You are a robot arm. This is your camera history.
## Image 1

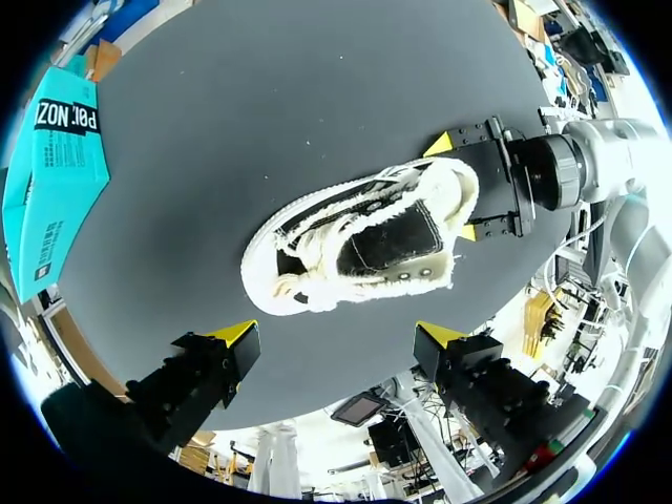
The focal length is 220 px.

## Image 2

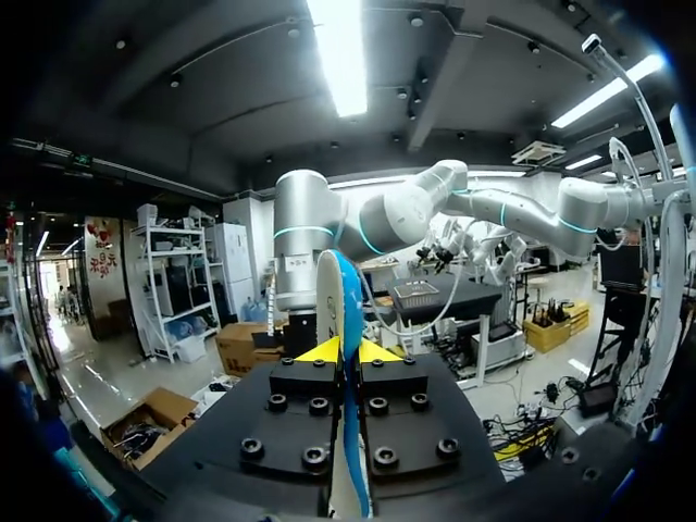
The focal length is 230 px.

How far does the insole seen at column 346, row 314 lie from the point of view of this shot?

Seen from the camera, the insole seen at column 346, row 314 lies at a depth of 11 centimetres.

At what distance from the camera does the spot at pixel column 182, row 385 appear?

From the viewpoint of this photo, the spot at pixel column 182, row 385 is 160 centimetres away.

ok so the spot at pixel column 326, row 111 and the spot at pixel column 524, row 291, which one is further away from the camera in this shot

Between the spot at pixel column 326, row 111 and the spot at pixel column 524, row 291, the greater distance from the camera belongs to the spot at pixel column 326, row 111.

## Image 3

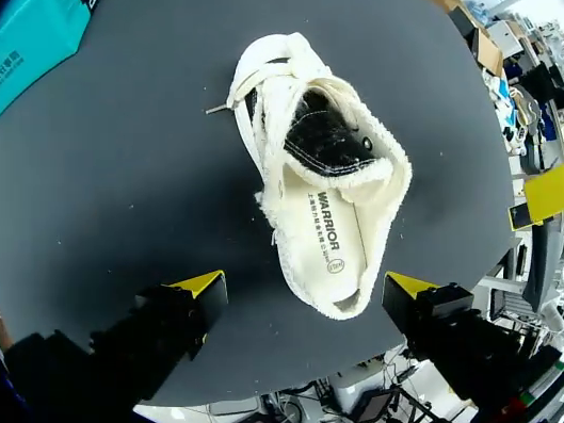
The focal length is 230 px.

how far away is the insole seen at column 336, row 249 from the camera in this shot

The depth of the insole seen at column 336, row 249 is 18 centimetres.

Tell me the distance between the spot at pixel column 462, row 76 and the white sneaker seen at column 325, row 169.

Taking depth into account, the spot at pixel column 462, row 76 and the white sneaker seen at column 325, row 169 are 46 centimetres apart.

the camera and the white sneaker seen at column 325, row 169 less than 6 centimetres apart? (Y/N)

N

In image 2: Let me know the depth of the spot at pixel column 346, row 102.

The spot at pixel column 346, row 102 appears at a camera distance of 184 centimetres.

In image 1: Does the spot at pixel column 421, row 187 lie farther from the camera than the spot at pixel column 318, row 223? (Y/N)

N

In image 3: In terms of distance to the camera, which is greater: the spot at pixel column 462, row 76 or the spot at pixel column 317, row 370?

Of the spot at pixel column 462, row 76 and the spot at pixel column 317, row 370, the more distant from the viewpoint is the spot at pixel column 462, row 76.

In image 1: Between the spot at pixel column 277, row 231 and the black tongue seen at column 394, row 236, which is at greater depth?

Seen from the camera, of the spot at pixel column 277, row 231 and the black tongue seen at column 394, row 236 the further one is the spot at pixel column 277, row 231.

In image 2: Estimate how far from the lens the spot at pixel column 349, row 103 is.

Looking through the camera, the spot at pixel column 349, row 103 is about 186 centimetres away.

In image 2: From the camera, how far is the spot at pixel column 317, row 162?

Measured from the camera, the spot at pixel column 317, row 162 is 460 centimetres away.

